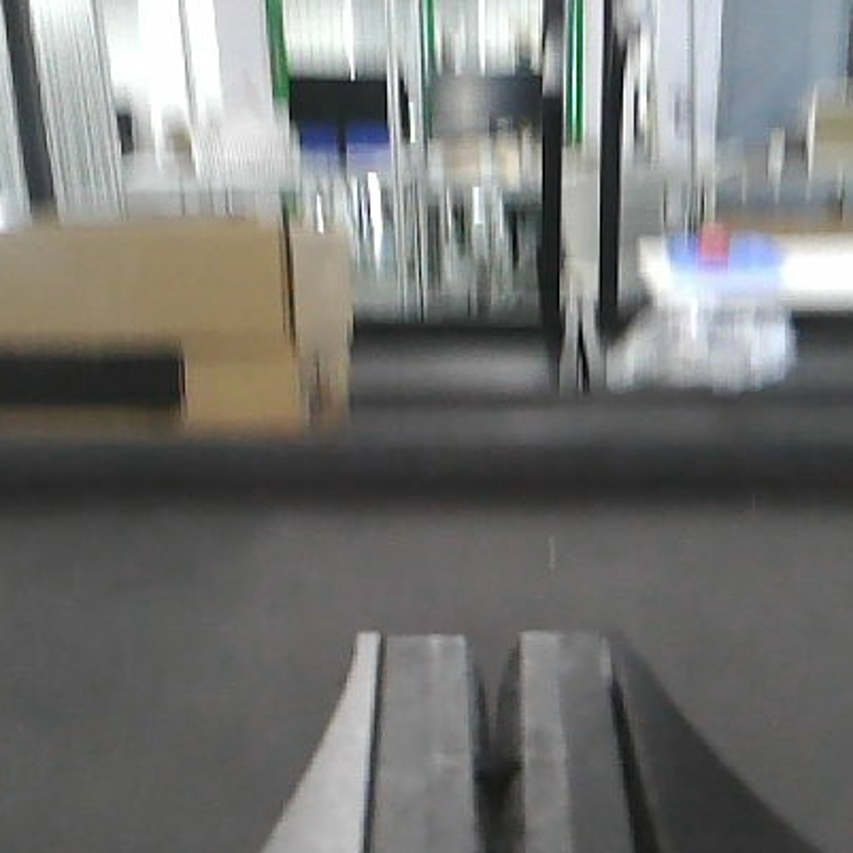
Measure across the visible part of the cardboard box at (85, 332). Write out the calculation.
True span: about 19.0 cm
Edges: (85, 226), (85, 426)
Apparent span = 426 - 226 = 200 px
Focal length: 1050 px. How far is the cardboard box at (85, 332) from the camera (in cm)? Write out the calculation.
Distance = focal length * true span / apparent span = 1050 * 19.0 / 200 = 99.8 cm
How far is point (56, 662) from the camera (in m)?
0.790
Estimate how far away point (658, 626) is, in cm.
80.2
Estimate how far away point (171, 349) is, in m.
0.995
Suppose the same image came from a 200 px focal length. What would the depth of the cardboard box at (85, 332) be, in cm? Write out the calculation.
Distance = focal length * true span / apparent span = 200 * 19.0 / 200 = 19.0 cm
